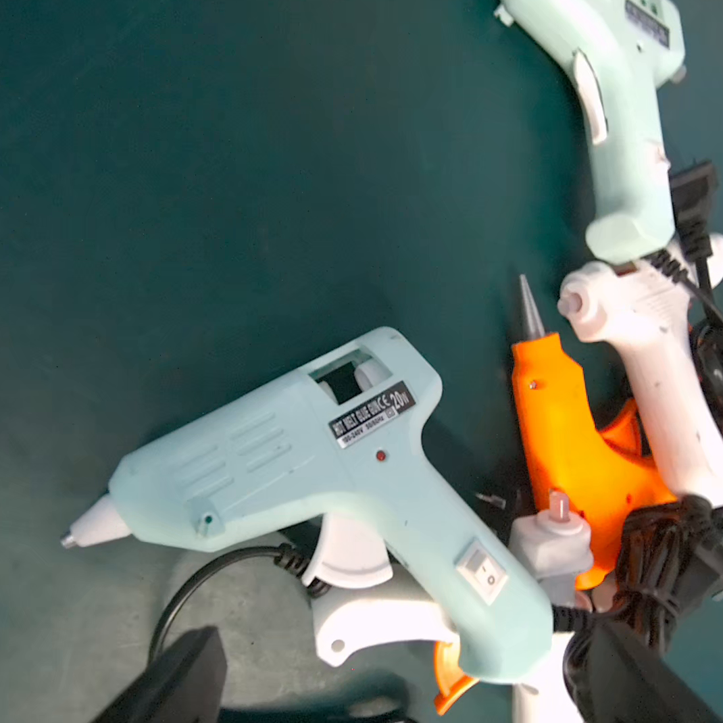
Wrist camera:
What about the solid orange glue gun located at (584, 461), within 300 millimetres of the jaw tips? yes
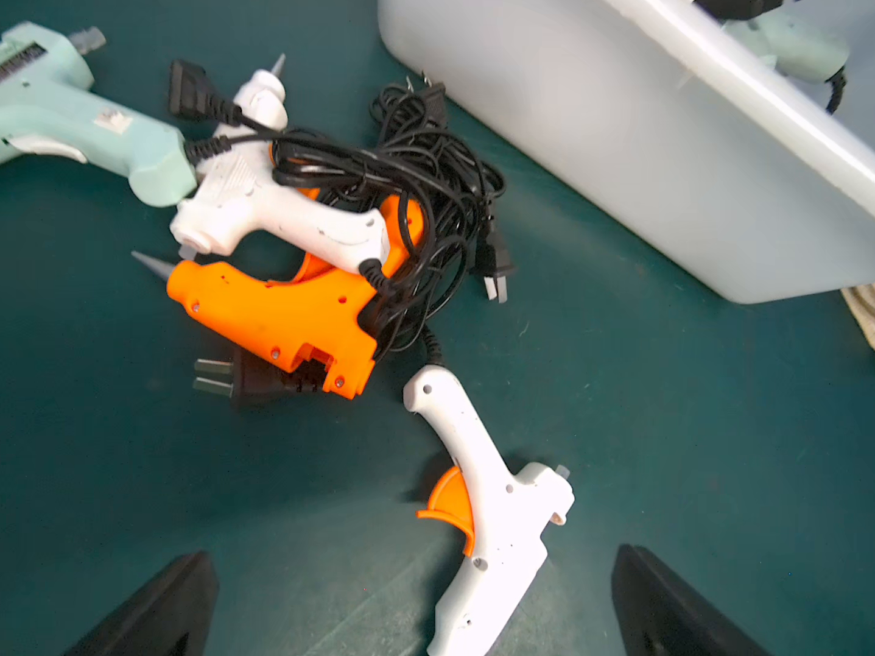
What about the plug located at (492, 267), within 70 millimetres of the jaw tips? no
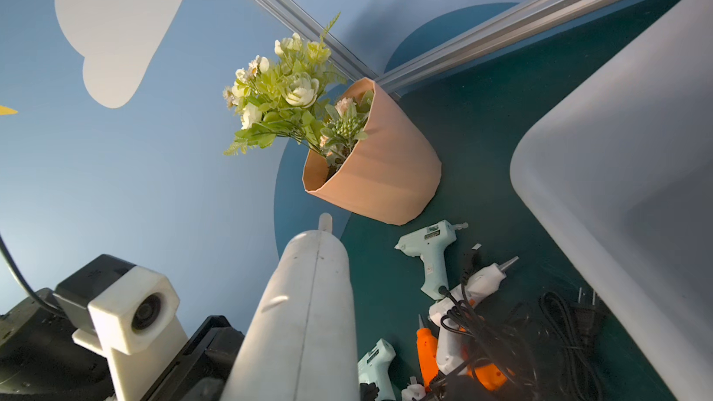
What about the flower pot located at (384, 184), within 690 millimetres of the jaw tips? yes
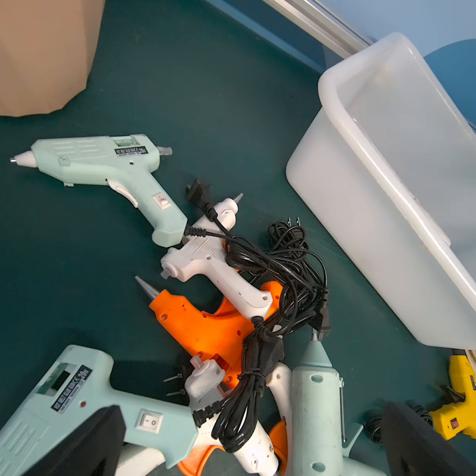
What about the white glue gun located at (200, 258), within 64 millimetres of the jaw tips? no
